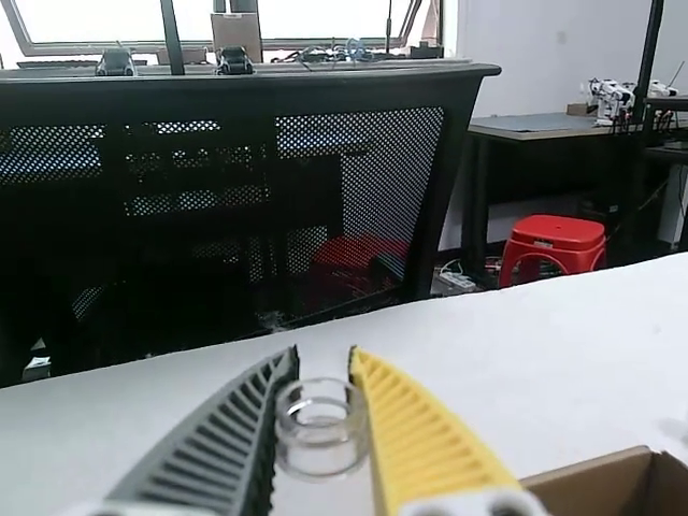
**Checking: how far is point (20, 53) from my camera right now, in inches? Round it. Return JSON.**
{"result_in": 65}

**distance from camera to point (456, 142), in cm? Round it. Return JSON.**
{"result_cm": 47}

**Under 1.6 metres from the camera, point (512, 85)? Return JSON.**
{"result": false}

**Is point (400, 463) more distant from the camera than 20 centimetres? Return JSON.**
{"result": false}

